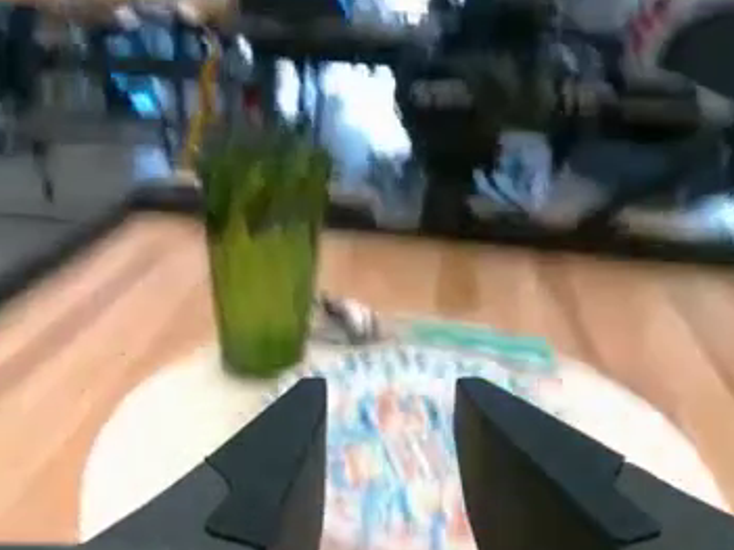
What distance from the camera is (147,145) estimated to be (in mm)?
3693

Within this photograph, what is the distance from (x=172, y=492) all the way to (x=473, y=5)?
617 millimetres

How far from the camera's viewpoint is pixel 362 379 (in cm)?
46.4

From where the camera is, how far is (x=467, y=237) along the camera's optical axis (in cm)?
79.8

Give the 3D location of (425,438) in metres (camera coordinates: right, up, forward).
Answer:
(0.035, -0.100, 0.416)

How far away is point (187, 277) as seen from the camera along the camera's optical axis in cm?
64.2

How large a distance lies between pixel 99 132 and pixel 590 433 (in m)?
3.766

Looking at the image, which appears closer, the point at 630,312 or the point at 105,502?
the point at 105,502

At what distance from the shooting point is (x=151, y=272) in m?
0.648

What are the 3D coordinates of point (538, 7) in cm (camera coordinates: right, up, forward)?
(14.2, 22.3, 57.6)

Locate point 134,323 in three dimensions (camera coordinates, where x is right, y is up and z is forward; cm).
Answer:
(-19.3, -4.0, 55.1)

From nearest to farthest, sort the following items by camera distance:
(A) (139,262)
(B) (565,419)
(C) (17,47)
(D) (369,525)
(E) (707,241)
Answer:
(D) (369,525) → (B) (565,419) → (A) (139,262) → (E) (707,241) → (C) (17,47)

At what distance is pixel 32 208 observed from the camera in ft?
10.557

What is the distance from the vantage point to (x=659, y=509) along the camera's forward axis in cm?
6.5

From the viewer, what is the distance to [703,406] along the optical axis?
485 millimetres

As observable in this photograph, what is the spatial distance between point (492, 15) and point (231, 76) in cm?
65.0

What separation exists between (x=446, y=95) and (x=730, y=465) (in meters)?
0.348

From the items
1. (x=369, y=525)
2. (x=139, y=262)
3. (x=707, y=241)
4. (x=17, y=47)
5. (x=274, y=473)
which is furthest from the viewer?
(x=17, y=47)

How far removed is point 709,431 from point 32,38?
395.3cm

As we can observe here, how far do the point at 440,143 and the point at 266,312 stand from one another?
1.148ft

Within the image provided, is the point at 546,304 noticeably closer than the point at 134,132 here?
Yes

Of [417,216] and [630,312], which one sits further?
[417,216]

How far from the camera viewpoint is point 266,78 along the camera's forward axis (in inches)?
44.11
